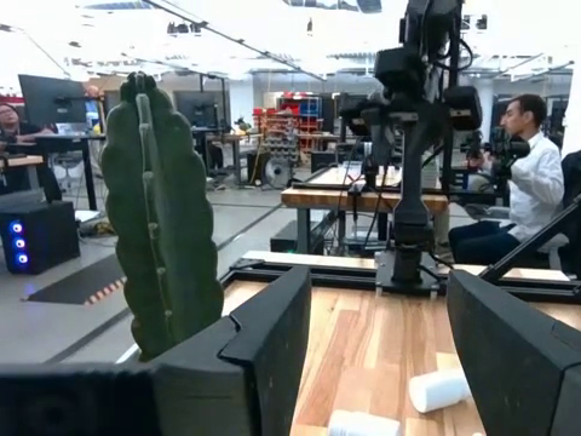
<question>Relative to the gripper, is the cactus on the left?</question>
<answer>Yep</answer>
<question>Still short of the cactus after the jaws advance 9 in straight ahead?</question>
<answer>Nope</answer>
